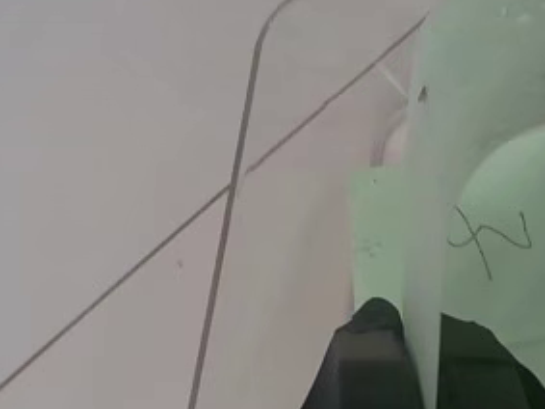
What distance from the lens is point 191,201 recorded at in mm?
245

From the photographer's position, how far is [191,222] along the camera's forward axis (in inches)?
9.50

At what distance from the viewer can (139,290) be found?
9.59 inches

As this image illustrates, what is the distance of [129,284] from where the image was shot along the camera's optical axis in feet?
0.81

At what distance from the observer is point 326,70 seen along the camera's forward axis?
23.4cm

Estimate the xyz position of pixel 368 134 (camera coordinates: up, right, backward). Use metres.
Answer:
(0.020, 0.027, -0.216)

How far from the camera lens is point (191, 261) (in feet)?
0.77

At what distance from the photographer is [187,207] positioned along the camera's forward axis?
0.805ft

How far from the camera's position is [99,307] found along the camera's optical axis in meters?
0.25

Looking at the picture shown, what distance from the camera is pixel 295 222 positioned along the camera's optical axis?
0.709 feet

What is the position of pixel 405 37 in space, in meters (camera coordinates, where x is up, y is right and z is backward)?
(0.048, 0.039, -0.221)
